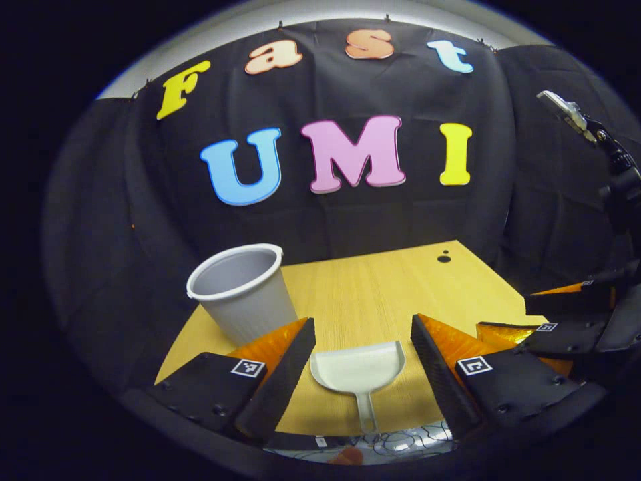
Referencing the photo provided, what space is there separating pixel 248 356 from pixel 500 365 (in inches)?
4.48

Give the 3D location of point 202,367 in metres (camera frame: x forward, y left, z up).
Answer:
(0.067, 0.055, -0.061)

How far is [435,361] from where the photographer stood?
0.075m

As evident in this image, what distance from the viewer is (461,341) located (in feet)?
0.263

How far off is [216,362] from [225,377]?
1.3cm

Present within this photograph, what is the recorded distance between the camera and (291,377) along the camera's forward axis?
0.294ft

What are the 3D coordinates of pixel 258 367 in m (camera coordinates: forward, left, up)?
(0.072, 0.029, -0.059)

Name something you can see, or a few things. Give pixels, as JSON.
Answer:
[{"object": "grey cup-shaped garbage bin", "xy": [242, 290]}, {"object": "white dustpan", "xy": [359, 369]}]

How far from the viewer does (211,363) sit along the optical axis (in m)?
0.071

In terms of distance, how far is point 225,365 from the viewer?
71 mm

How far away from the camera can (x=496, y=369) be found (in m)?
0.045

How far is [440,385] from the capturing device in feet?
0.201

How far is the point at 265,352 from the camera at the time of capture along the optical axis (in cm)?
9.3
